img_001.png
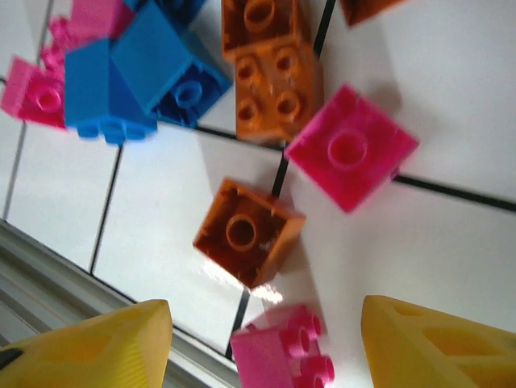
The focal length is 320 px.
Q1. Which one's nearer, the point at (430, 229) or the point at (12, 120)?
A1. The point at (430, 229).

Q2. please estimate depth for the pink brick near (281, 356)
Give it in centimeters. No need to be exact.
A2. 11cm.

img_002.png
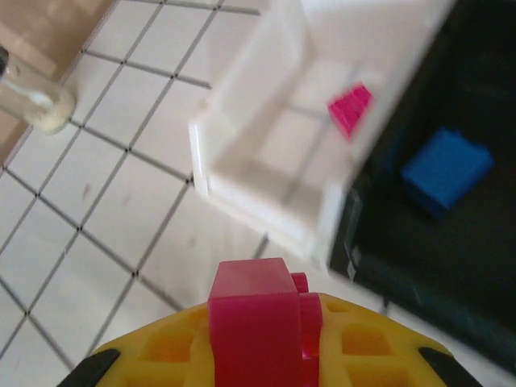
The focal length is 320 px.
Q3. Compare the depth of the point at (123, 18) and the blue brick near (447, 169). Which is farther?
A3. The point at (123, 18).

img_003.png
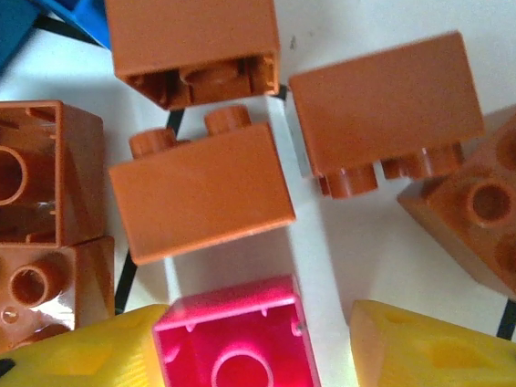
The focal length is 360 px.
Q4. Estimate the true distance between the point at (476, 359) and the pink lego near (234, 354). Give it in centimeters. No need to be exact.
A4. 5cm.

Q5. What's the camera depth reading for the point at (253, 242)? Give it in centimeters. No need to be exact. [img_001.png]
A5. 12cm.

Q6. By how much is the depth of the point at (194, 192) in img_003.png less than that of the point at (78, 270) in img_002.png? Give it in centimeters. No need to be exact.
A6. 26cm.

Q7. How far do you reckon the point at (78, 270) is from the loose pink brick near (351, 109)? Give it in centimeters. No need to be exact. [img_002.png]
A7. 30cm.

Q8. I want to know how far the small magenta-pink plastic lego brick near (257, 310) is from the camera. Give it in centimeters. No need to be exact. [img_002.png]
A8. 6cm.

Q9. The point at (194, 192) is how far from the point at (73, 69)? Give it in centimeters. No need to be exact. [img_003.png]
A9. 6cm.

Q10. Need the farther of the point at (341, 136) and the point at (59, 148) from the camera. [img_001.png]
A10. The point at (59, 148).

